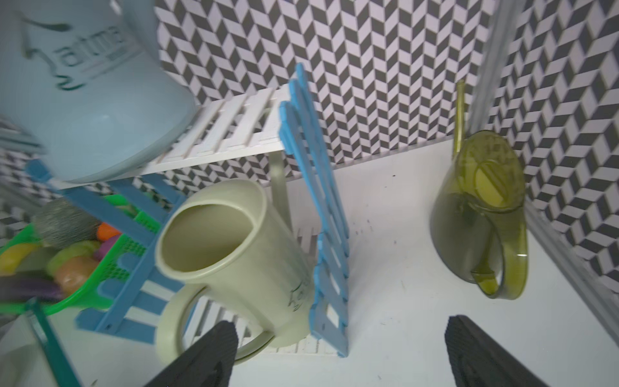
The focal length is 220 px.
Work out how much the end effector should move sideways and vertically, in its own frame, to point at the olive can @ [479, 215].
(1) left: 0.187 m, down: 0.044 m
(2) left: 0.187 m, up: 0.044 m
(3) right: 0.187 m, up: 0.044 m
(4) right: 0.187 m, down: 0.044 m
4
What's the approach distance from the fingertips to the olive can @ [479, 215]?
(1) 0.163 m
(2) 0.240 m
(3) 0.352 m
1
